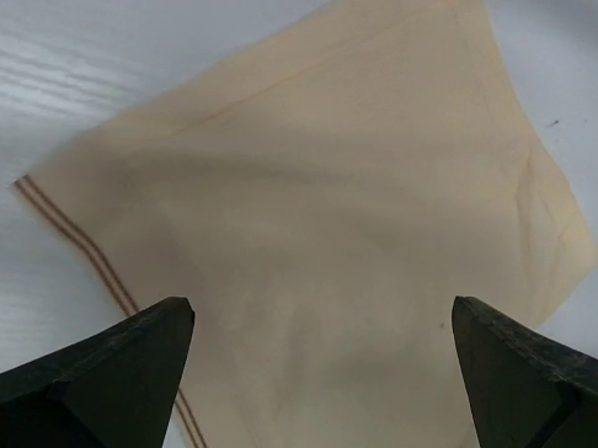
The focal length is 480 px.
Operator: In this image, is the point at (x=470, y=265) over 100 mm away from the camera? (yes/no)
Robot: Yes
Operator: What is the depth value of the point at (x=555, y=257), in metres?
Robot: 0.273 m
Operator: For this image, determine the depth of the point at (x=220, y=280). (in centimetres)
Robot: 21.3 cm
